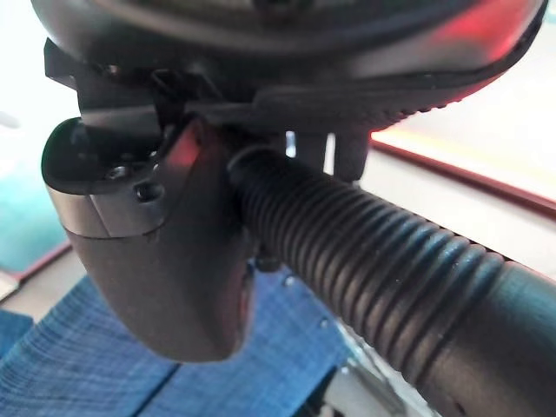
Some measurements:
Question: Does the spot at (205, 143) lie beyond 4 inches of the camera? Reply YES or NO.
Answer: NO

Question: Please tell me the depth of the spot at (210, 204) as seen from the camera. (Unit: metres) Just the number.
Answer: 0.066

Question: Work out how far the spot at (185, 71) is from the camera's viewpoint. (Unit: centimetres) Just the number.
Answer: 5.0

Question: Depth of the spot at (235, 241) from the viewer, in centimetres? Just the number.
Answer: 7.5

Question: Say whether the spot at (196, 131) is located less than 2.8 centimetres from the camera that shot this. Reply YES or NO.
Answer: NO

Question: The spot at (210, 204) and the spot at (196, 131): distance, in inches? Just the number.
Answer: 0.7

